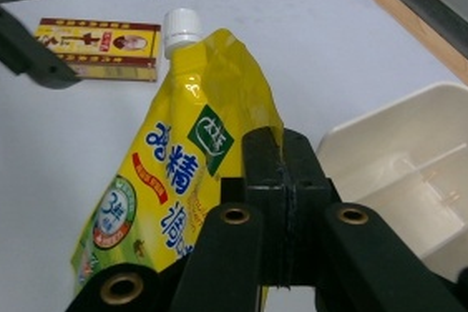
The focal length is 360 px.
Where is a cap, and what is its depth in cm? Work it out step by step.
Pixel: (183, 24)
Edges: (164, 34), (200, 29)
Apparent size = √((200 − 164)² + (34 − 29)²) = 36 px
True size ≈ 1.8 cm
Distance from the camera = focal length × true size / apparent size = 360 × 1.8 / 36 = 18.0 cm
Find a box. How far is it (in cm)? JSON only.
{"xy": [107, 48], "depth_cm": 34.5}
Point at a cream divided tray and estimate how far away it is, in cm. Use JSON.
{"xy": [432, 161], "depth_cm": 25.2}
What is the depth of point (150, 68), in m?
0.34
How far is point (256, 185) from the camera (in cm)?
8.2
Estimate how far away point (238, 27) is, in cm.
41.3
